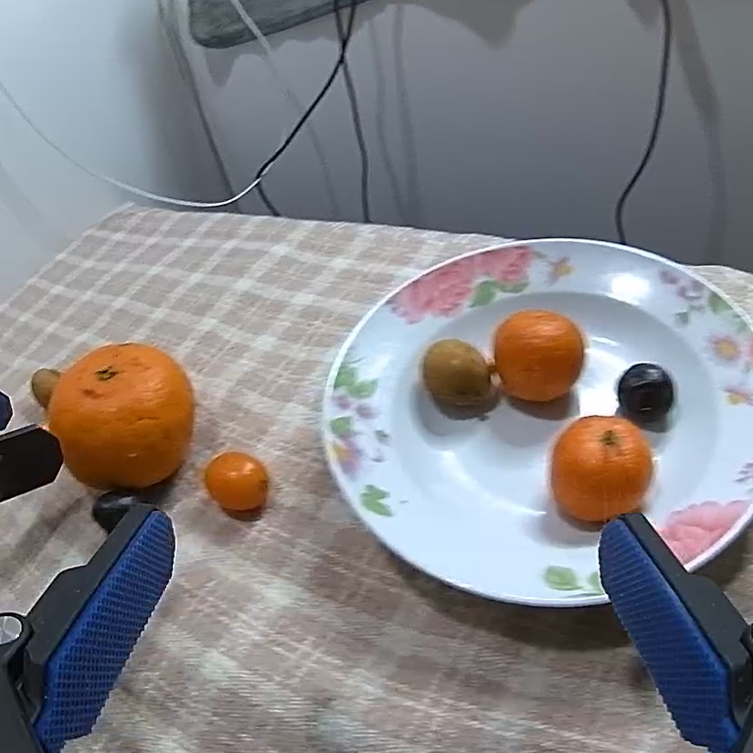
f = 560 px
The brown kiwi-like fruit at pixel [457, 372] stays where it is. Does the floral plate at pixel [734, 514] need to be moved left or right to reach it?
left

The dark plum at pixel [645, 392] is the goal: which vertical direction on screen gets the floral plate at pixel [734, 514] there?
up

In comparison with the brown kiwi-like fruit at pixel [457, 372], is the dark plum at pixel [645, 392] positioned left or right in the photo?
right

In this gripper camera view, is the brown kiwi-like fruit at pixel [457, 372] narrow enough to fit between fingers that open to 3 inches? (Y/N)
Y

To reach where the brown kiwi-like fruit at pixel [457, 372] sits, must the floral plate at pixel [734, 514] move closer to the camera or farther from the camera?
farther

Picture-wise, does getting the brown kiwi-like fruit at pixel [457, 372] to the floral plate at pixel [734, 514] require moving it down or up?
down

